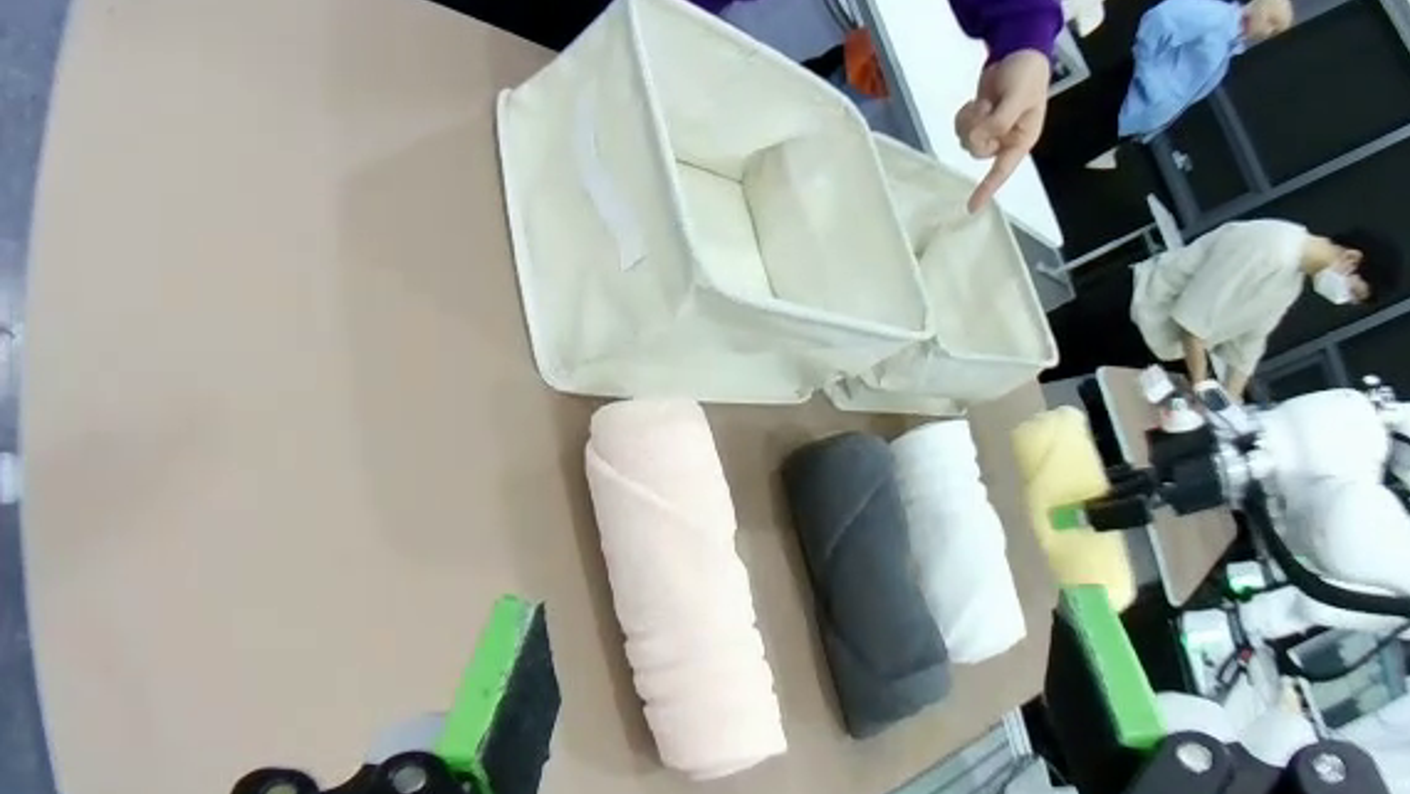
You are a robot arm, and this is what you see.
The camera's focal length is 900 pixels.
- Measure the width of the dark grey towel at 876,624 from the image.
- 7.3 cm.
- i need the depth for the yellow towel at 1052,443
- 84.3 cm.
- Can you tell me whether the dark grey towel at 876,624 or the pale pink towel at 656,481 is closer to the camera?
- The pale pink towel.
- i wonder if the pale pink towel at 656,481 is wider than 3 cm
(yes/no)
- Yes.
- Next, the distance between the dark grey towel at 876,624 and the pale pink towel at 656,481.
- 21.4 cm.
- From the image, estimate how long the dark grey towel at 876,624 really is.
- 20.8 cm.
